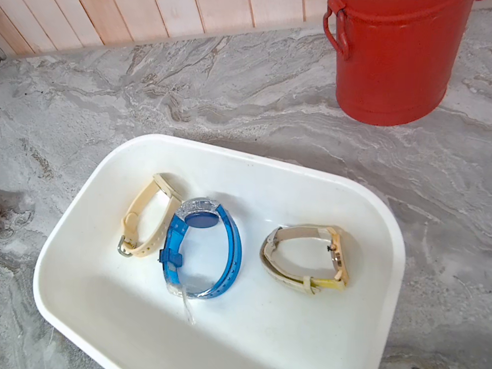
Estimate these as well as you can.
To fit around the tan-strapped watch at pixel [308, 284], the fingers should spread six centimetres.
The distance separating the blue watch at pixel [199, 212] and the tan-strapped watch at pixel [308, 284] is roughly ten centimetres.
